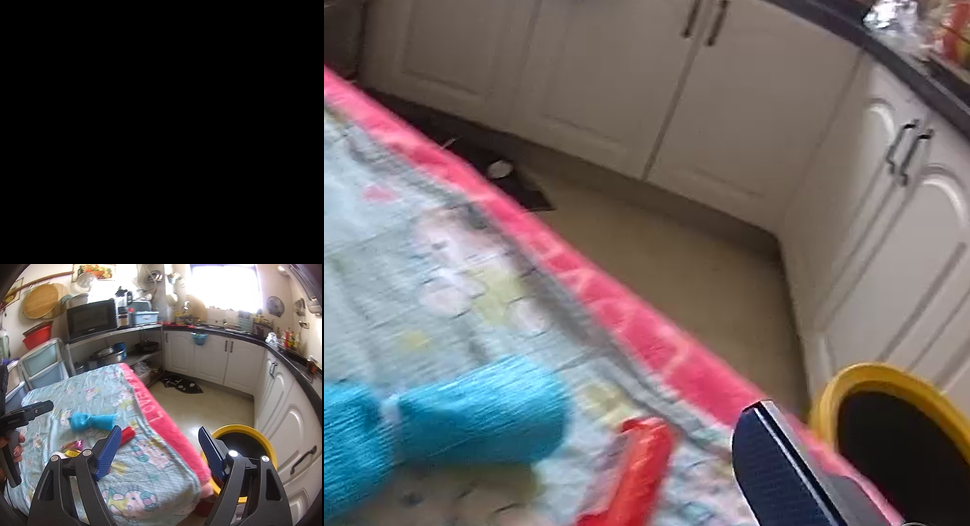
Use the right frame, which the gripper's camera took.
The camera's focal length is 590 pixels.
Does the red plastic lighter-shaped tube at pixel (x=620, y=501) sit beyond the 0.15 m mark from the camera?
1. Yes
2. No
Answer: 1
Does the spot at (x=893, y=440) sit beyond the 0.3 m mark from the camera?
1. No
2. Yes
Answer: 2
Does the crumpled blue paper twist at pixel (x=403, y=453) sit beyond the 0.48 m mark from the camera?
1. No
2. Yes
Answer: 1
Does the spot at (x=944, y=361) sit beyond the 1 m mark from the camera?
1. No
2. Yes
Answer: 1
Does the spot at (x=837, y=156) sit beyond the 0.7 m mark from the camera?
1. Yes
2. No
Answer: 1
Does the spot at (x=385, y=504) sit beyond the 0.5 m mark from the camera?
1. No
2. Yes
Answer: 1
